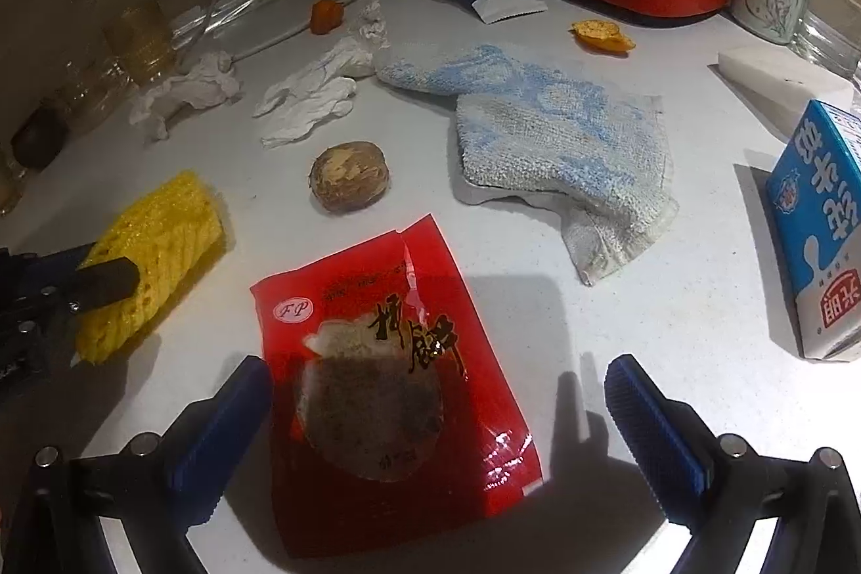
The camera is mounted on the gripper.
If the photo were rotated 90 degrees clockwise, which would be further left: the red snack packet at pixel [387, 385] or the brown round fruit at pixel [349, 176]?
The red snack packet
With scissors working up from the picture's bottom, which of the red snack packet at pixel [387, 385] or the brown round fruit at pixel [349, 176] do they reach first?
The red snack packet
